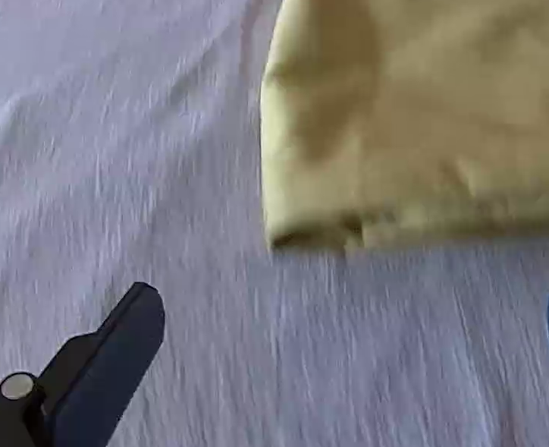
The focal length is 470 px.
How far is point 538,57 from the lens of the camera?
0.207 metres

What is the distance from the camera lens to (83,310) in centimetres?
16.4

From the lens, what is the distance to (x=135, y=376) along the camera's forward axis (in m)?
0.102

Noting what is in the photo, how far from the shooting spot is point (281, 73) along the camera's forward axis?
0.649 ft

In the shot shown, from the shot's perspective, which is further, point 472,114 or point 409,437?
point 472,114

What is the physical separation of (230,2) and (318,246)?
0.614 ft

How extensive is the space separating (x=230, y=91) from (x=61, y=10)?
0.170 meters

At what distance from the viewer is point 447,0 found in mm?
230

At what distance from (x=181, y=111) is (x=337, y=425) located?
158 millimetres

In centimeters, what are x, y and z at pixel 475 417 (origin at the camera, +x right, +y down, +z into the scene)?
(6.4, 6.8, 13.7)

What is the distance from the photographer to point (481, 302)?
16.0 centimetres

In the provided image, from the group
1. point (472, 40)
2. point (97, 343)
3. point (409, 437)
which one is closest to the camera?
point (97, 343)

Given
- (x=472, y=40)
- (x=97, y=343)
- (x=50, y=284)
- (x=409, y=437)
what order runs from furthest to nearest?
(x=472, y=40), (x=50, y=284), (x=409, y=437), (x=97, y=343)

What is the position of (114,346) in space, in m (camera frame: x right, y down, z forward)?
(-0.035, 0.027, 0.095)

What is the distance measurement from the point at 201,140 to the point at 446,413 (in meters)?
0.153

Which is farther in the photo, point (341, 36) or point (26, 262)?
point (341, 36)

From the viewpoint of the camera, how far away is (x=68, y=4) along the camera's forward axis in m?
0.291

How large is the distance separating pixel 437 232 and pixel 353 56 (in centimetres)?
9.7

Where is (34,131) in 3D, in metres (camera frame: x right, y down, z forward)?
(-0.129, -0.043, 0.219)

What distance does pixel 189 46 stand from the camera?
25.2 cm

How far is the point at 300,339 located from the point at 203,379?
36mm

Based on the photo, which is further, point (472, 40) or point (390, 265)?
point (472, 40)

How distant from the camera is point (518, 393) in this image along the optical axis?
5.49 inches
